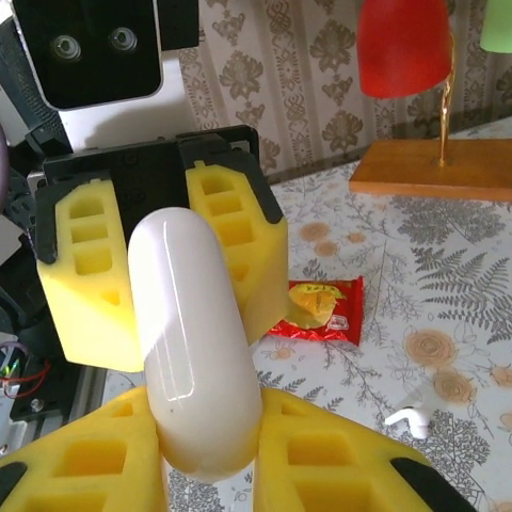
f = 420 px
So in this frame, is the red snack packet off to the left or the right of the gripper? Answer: right
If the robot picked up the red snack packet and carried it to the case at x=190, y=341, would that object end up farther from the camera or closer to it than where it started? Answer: closer
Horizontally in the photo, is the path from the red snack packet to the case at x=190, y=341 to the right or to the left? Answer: left
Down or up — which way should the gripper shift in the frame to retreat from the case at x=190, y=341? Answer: down
